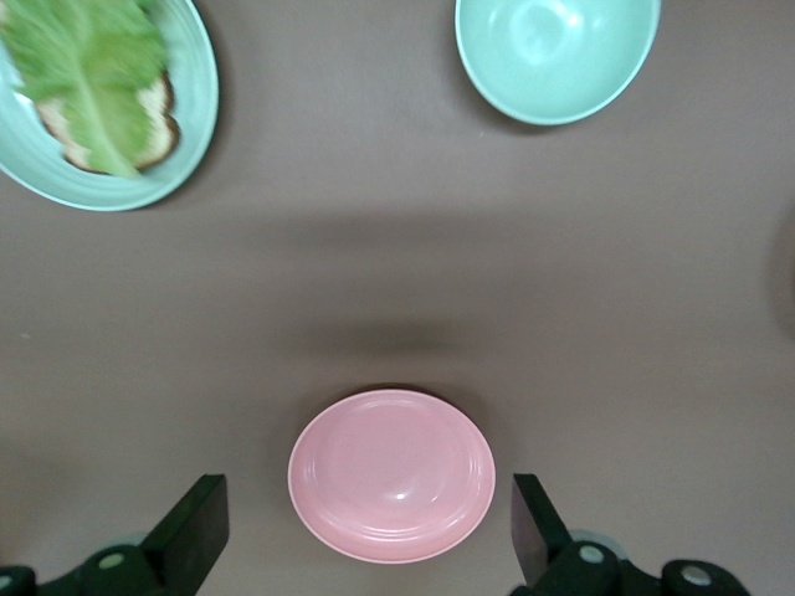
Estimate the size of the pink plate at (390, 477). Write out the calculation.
Actual size ~ 19.7 cm
Edge pixels: (288, 476), (495, 476)
Apparent size = 495 - 288 = 207 px
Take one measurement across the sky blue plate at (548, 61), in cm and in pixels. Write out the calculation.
Actual size ~ 12.1 cm
Edge pixels: (463, 62), (642, 62)
Apparent size = 642 - 463 = 179 px
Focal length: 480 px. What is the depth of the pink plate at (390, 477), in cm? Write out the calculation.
Depth = focal length * actual size / apparent size = 480 * 19.7 / 207 = 45.7 cm
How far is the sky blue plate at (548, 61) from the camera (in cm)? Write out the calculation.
Depth = focal length * actual size / apparent size = 480 * 12.1 / 179 = 32.4 cm
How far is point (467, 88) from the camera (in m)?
0.377
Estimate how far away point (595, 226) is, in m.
0.410
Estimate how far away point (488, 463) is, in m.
0.455
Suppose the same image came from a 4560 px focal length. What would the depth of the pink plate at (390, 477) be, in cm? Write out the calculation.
Depth = focal length * actual size / apparent size = 4560 * 19.7 / 207 = 434.0 cm
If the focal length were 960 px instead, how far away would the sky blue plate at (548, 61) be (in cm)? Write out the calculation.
Depth = focal length * actual size / apparent size = 960 * 12.1 / 179 = 64.9 cm
